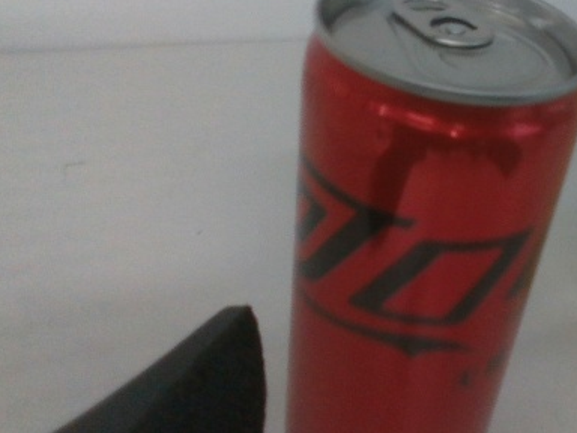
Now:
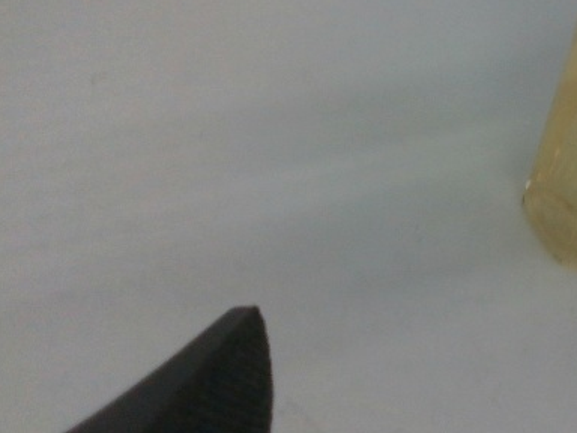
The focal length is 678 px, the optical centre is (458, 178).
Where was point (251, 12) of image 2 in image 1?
[264, 106]
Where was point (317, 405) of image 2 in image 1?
out of view
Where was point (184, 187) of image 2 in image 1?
[173, 291]
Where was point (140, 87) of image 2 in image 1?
[126, 176]
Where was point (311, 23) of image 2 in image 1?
hidden
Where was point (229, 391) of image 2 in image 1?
on the gripper
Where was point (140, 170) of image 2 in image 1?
[117, 270]
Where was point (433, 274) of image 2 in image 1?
[510, 408]
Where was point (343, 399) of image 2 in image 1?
out of view
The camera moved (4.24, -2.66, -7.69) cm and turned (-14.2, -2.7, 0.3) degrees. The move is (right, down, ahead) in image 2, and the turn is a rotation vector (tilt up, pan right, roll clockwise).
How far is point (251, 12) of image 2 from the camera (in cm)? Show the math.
Same point in image 1: (264, 106)
Lens distortion: small
With the camera's turn undone = (264, 106) rotated by (14.2, 2.7, -0.3) degrees = (287, -69)
Disparity in y = -69 - 12 = -81 px
Pixels from centre = -69 - 178 = -247 px
Depth = (focal length * move down - pixels from centre * move ahead) / disparity = (678 * (-2.66) - (-247) * (-7.69)) / (-81) = (-1803.48 - 1899.43) / (-81) = -3702.91 / (-81) = 45.7 cm
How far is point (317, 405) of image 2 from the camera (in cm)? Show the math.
Same point in image 1: out of view, so can't triangulate
Depth by eye ≈ 27.8 cm
